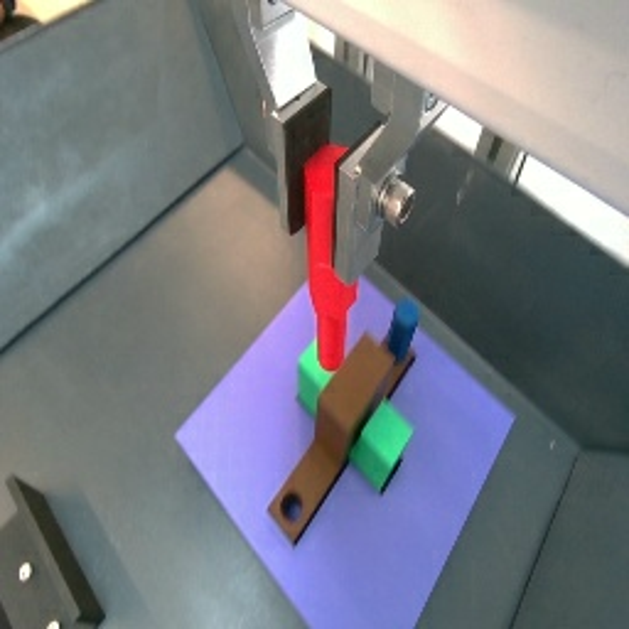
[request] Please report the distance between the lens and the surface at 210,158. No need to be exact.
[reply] The distance from the camera to the surface at 210,158 is 56 cm.
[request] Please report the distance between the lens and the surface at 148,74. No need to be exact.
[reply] The distance from the camera to the surface at 148,74 is 52 cm.
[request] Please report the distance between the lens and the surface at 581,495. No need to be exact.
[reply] The distance from the camera to the surface at 581,495 is 37 cm.
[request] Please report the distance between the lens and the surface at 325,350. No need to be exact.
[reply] The distance from the camera to the surface at 325,350 is 19 cm.
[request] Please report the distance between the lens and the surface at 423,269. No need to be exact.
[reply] The distance from the camera to the surface at 423,269 is 45 cm.
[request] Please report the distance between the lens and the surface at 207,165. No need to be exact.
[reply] The distance from the camera to the surface at 207,165 is 56 cm.
